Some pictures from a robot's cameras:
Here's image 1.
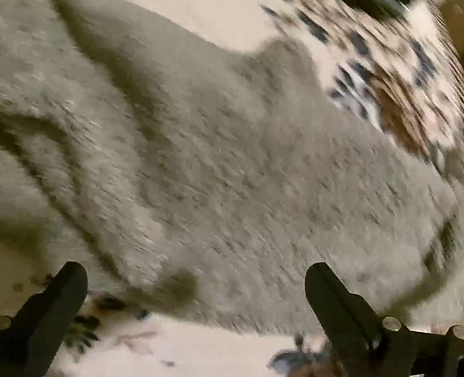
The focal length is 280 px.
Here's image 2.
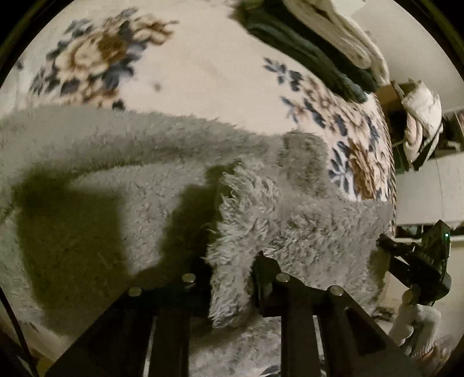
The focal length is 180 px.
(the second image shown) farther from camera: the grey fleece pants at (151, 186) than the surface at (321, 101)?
no
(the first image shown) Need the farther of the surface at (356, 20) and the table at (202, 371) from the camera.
the surface at (356, 20)
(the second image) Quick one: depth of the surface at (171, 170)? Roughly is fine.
135 millimetres
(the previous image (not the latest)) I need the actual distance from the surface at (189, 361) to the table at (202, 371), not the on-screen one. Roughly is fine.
17 millimetres
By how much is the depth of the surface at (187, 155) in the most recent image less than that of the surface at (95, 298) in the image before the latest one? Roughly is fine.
50 millimetres
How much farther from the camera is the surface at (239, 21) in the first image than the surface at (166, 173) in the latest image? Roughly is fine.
108 millimetres
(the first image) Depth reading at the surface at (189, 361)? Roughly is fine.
210 millimetres
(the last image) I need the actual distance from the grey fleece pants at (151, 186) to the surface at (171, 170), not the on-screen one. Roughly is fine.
21 millimetres
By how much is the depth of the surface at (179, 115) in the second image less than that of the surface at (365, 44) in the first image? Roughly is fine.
191 millimetres
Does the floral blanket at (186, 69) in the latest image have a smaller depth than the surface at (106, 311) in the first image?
yes
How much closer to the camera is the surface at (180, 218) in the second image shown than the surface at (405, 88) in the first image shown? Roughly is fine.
217 millimetres
